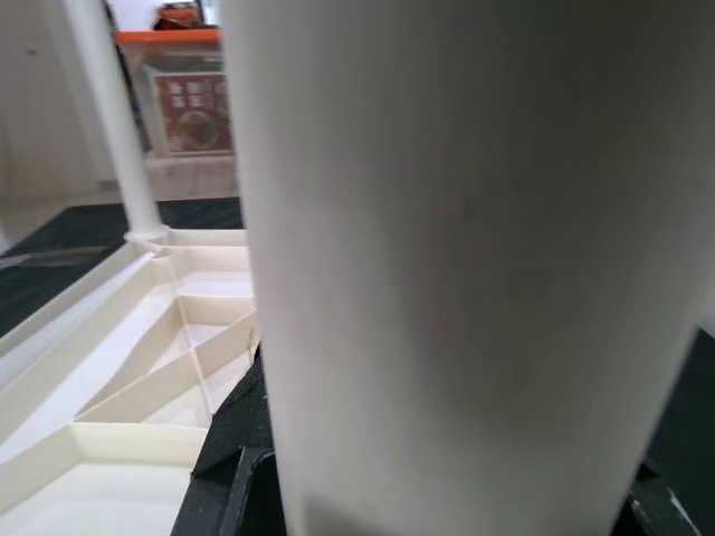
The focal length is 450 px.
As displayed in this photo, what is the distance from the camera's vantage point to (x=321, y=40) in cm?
4.1

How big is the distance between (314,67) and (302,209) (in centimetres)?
1.4

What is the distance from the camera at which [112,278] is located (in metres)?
0.512

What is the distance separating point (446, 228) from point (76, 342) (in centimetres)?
45.2

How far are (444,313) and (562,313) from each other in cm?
1.2

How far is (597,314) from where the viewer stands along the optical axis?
0.047 m

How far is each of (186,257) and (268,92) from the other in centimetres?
56.3

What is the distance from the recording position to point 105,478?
293 millimetres

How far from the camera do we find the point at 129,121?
1.775ft

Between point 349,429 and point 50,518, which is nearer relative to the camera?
point 349,429

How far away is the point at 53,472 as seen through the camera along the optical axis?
0.287 meters

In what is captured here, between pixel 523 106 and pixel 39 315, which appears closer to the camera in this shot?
pixel 523 106

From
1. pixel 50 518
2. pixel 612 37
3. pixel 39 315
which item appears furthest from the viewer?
pixel 39 315

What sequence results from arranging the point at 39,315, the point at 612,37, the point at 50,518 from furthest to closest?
the point at 39,315 → the point at 50,518 → the point at 612,37

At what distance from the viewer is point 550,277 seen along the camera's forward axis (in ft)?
0.148

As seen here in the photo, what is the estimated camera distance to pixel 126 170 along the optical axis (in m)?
0.547

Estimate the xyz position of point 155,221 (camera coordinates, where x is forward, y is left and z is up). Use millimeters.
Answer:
(598, 271, 58)

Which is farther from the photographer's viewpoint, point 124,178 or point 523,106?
point 124,178

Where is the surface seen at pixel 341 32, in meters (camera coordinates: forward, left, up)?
(0.040, 0.002, 0.021)

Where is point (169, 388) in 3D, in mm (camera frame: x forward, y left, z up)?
(361, 153, -99)

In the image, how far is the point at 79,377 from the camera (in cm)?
37.1

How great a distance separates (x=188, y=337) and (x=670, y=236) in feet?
1.428

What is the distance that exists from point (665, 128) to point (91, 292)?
0.545 meters
